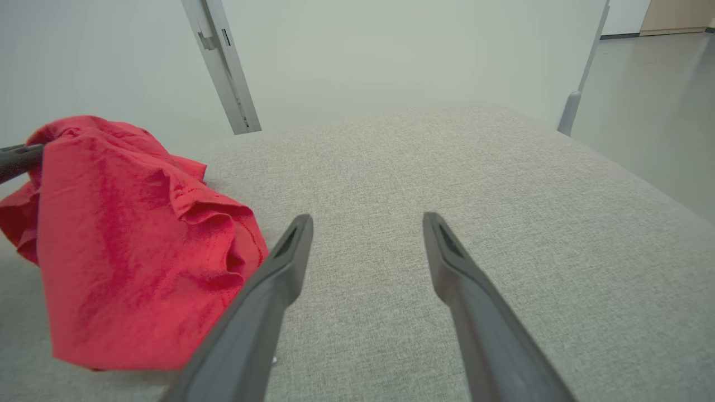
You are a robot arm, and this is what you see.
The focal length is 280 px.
Find the distance between the surface at 265,163 and the camera.
=> 13.6 inches.
From where this photo was taken, how far away is the surface at 326,97?
=> 29.1 inches.
How far from the camera would you say the surface at 577,233 is?
=> 8.8 inches.
Compare the depth of the surface at 411,206 and the surface at 439,253. Which is farther?
=> The surface at 411,206.
How far from the camera would you say the surface at 87,328 is?
=> 5.7 inches.
How far into the scene is the surface at 98,208, counting from the camera?
=> 6.5 inches.
